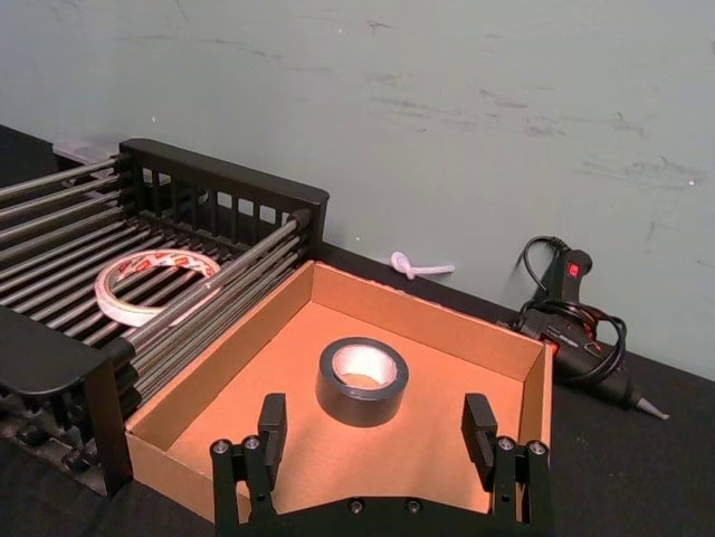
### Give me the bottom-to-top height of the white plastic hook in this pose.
1.7 centimetres

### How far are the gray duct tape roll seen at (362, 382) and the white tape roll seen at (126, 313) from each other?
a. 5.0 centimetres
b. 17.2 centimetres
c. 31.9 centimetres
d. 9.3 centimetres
b. 17.2 centimetres

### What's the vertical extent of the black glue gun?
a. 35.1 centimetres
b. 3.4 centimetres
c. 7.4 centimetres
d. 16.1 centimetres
c. 7.4 centimetres

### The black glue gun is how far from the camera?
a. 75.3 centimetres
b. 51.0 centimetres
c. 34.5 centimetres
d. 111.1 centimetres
c. 34.5 centimetres

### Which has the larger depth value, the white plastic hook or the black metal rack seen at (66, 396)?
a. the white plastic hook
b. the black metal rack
a. the white plastic hook

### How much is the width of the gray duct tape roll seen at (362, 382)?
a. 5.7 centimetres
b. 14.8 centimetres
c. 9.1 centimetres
a. 5.7 centimetres

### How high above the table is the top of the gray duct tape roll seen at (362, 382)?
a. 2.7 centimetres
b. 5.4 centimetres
a. 2.7 centimetres

